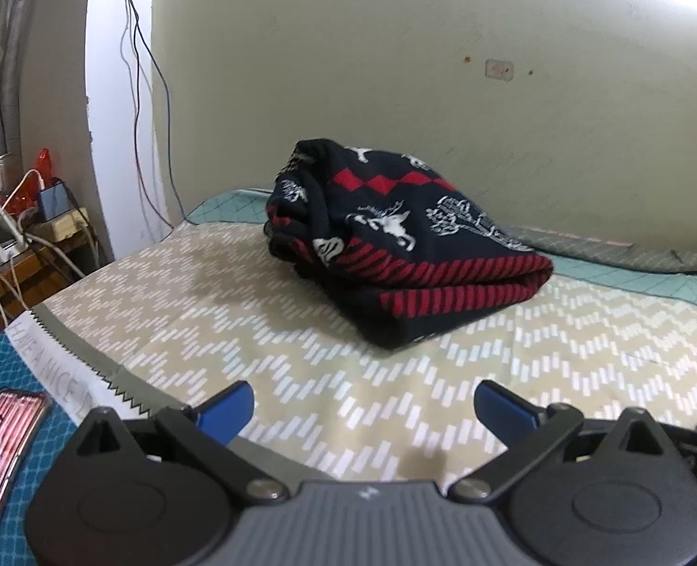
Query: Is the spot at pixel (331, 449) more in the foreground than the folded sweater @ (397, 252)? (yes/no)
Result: yes
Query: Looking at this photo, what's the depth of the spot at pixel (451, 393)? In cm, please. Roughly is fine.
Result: 18
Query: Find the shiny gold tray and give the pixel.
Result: not in the image
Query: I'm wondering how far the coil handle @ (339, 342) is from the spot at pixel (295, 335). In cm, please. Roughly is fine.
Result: no coil handle in this image
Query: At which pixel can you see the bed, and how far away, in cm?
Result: (312, 355), 22 cm
